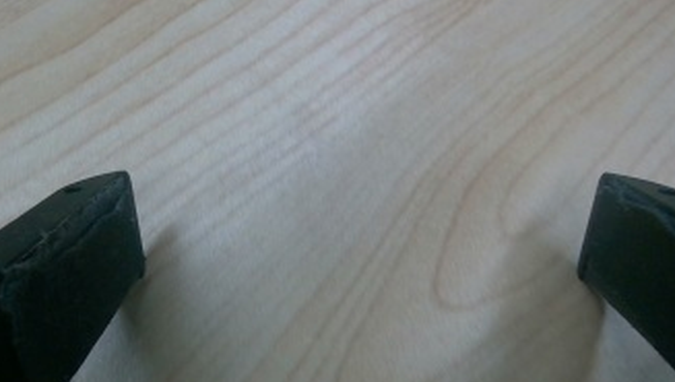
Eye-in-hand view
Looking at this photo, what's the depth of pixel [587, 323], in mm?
93

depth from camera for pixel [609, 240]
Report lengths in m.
0.080

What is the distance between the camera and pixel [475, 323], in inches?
3.7

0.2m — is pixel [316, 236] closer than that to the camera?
yes

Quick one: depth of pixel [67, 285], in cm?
6.3

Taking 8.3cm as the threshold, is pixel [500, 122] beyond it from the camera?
yes

